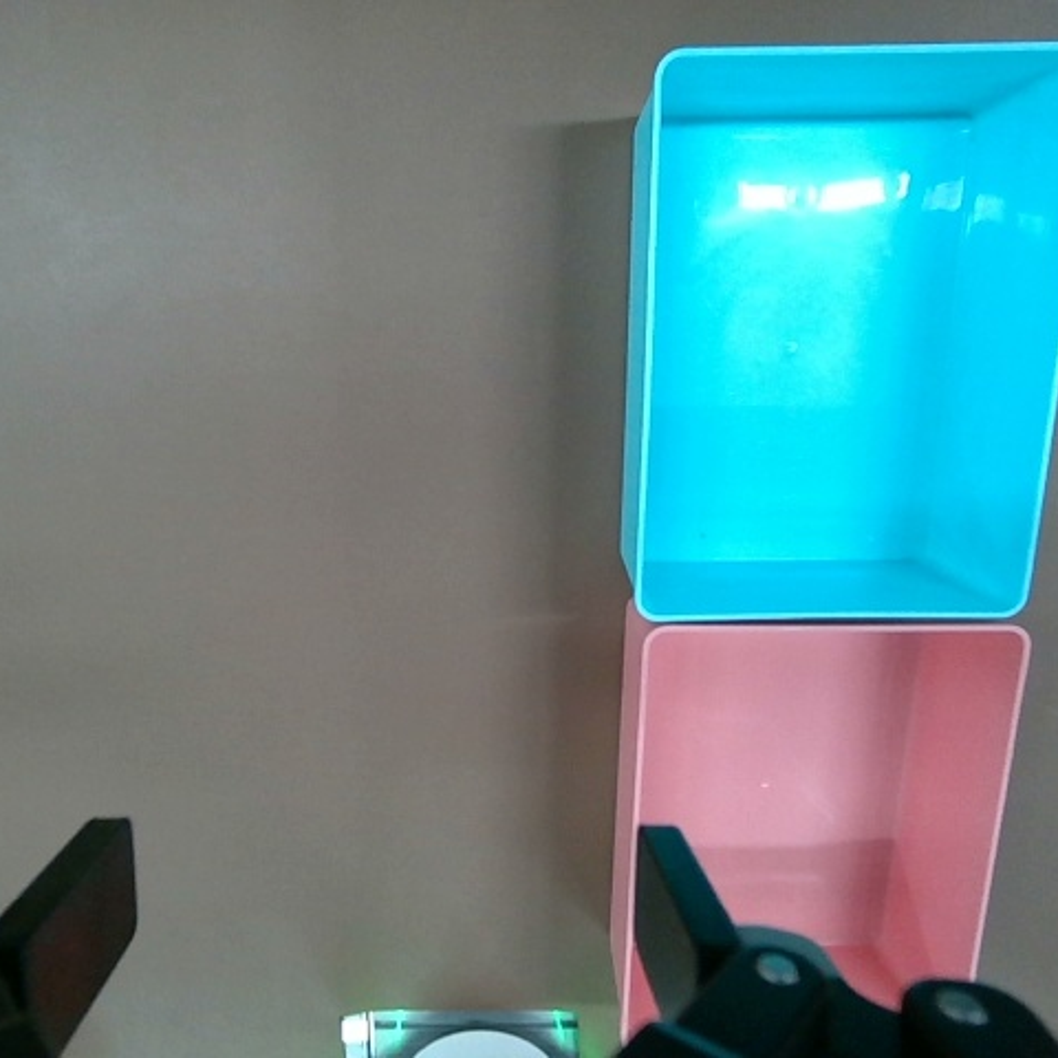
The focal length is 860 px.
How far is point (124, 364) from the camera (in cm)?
58.8
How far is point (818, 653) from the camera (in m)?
0.628
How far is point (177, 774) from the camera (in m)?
0.661
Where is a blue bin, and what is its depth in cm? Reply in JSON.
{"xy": [862, 214], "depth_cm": 55.8}
